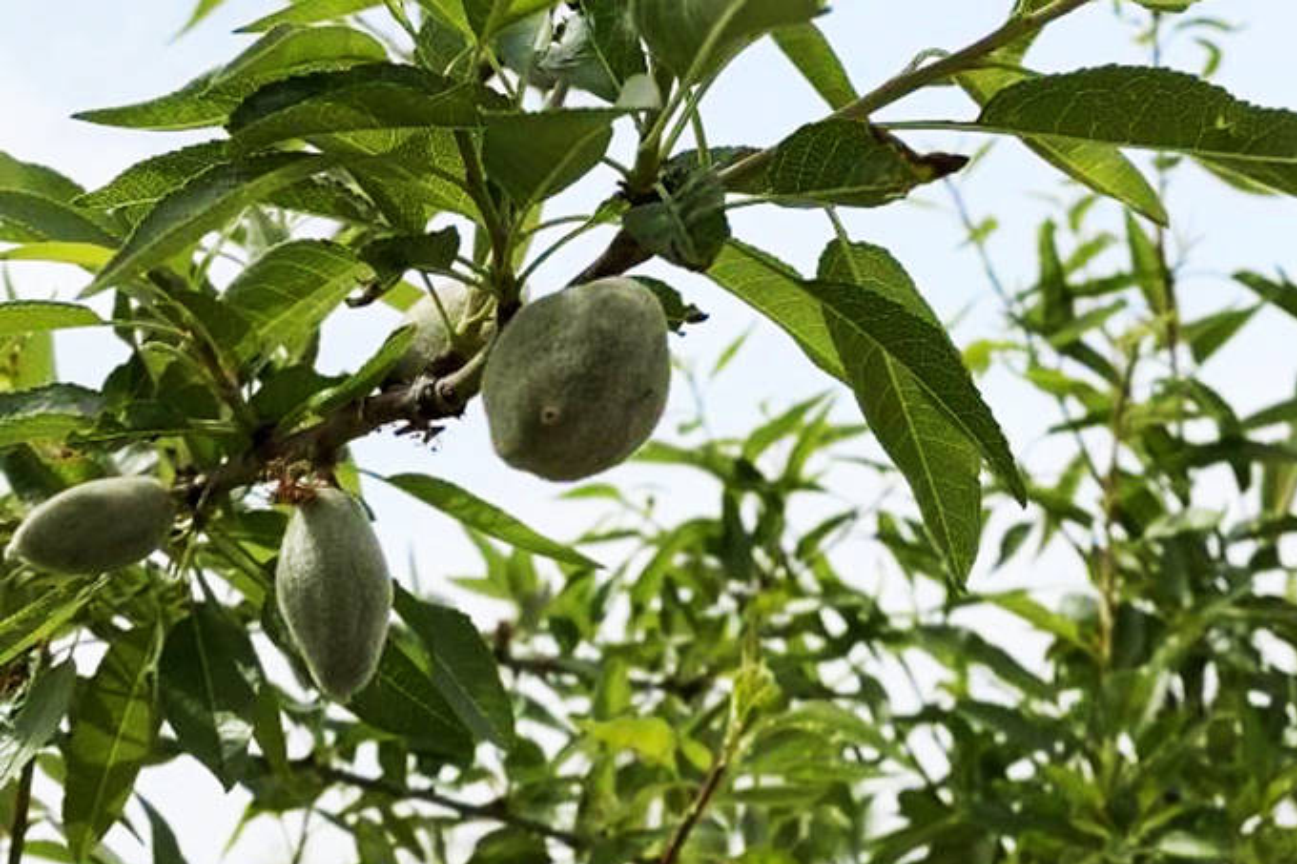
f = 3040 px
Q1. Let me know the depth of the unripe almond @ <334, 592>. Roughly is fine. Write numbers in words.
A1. Fifty centimetres

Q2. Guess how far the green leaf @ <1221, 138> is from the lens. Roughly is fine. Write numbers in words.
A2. Forty-eight centimetres

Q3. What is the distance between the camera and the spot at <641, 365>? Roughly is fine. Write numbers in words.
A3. Forty-seven centimetres

